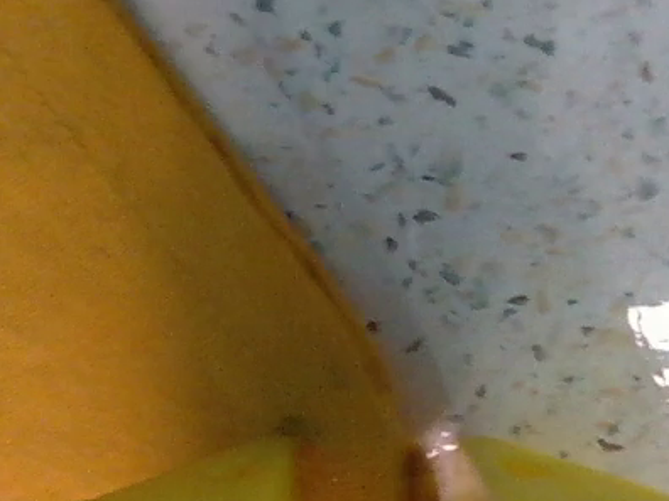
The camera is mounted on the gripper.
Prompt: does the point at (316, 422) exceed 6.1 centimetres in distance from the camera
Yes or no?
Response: yes

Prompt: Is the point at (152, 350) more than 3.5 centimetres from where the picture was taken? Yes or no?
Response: yes

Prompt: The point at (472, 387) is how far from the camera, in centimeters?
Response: 8.7 centimetres

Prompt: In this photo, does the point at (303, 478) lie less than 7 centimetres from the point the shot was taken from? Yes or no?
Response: no

